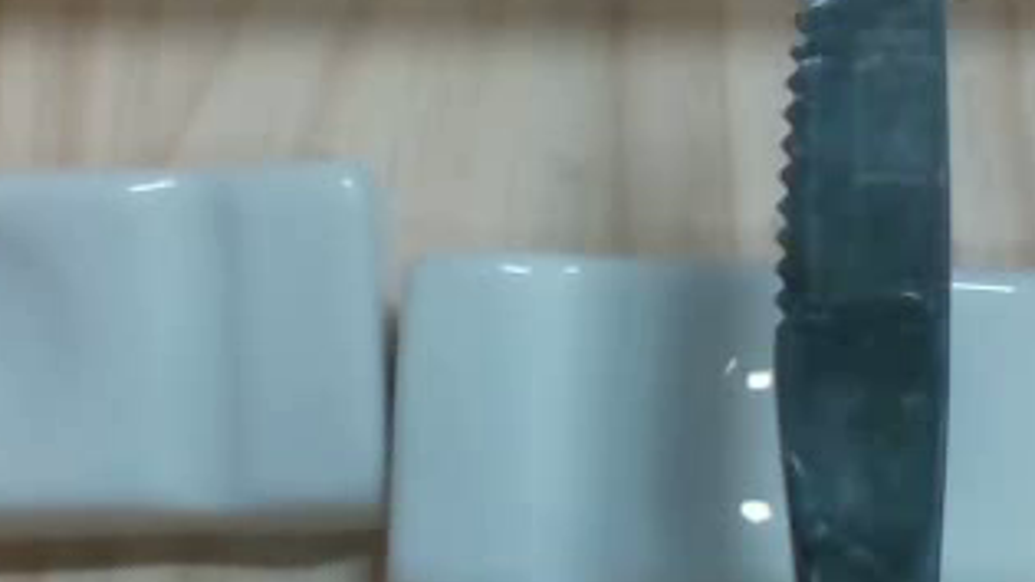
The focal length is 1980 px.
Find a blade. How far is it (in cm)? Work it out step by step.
Position in the image: (865, 212)
Edge pixels: (785, 281), (949, 285)
Size in the image = sqrt((949 - 785)^2 + (285 - 281)^2) = 164 px
Real size: about 1.4 cm
Distance from the camera = focal length * real size / size in the image = 1980 * 1.4 / 164 = 16.9 cm
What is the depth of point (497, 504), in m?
0.23
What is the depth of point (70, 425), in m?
0.24
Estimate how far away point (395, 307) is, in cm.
24.9
